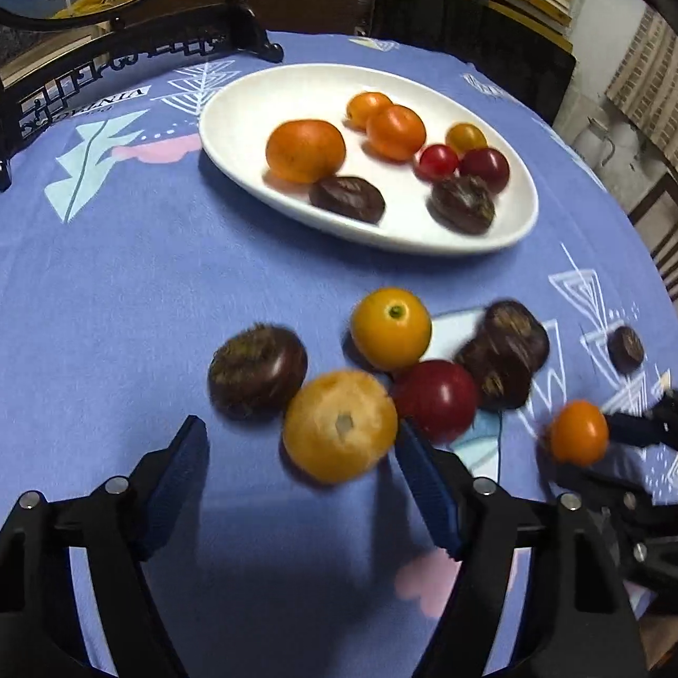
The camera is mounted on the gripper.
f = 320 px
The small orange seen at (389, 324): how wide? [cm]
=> 3.4 centimeters
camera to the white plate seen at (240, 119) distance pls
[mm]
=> 203 millimeters
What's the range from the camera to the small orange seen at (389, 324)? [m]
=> 0.122 meters
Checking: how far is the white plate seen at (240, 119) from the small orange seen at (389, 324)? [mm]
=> 197 millimeters
